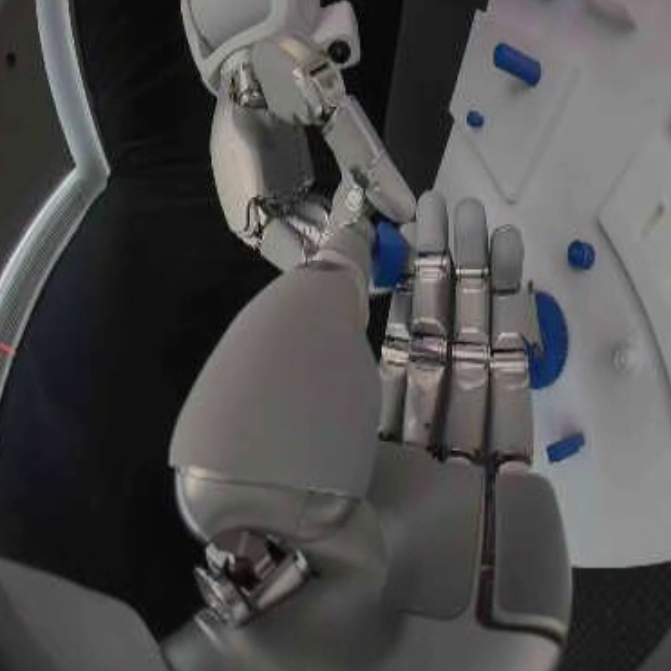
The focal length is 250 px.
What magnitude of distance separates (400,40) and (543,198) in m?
0.521

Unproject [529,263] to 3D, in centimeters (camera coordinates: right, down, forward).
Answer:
(14.9, -4.1, 15.0)

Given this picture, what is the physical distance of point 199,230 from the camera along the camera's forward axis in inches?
37.31

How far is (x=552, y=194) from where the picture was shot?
115 mm

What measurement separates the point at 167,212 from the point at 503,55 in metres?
1.356

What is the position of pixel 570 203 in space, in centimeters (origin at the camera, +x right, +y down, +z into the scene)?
(14.8, -6.2, 10.1)

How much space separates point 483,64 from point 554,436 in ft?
0.847

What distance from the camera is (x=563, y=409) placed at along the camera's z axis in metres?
0.122

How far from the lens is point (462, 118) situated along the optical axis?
0.192m

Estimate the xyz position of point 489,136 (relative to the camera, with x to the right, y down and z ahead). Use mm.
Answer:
(133, -136, 159)

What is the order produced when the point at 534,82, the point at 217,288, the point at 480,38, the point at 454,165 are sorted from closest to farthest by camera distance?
the point at 534,82
the point at 480,38
the point at 454,165
the point at 217,288

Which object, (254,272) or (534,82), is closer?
(534,82)

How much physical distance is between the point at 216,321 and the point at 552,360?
0.839m

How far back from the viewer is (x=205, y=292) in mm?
819

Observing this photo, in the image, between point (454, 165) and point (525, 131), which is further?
point (454, 165)

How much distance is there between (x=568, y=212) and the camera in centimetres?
10.4

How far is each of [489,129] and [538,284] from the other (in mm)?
117

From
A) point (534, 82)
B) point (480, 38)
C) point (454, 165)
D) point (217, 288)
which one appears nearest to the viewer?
point (534, 82)

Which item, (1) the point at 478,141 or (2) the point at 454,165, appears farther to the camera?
(2) the point at 454,165

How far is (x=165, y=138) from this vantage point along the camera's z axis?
3.555 feet

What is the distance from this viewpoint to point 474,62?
0.151 meters

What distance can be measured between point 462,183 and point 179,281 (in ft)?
3.136

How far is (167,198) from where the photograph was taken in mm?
1047
